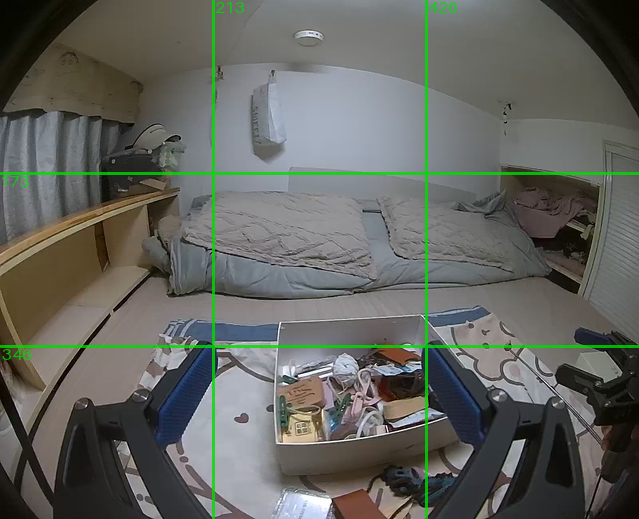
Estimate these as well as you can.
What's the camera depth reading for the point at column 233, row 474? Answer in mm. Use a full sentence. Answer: The camera's distance to the point at column 233, row 474 comes out to 254 mm.
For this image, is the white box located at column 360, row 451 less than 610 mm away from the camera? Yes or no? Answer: yes
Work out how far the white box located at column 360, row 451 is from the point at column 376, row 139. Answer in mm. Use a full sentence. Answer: As the crow flies, the white box located at column 360, row 451 to the point at column 376, row 139 is 1276 mm.
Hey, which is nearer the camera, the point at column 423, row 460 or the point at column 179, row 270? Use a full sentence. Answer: For the point at column 423, row 460 versus the point at column 179, row 270, closer to the camera is the point at column 423, row 460.
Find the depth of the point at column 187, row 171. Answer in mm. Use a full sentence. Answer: Relative to the camera, the point at column 187, row 171 sits at a depth of 1034 mm.
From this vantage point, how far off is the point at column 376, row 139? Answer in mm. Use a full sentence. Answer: Looking through the camera, the point at column 376, row 139 is about 1104 mm away.
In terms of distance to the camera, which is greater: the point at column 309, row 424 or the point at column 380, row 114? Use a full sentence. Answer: Seen from the camera, of the point at column 309, row 424 and the point at column 380, row 114 the further one is the point at column 380, row 114.
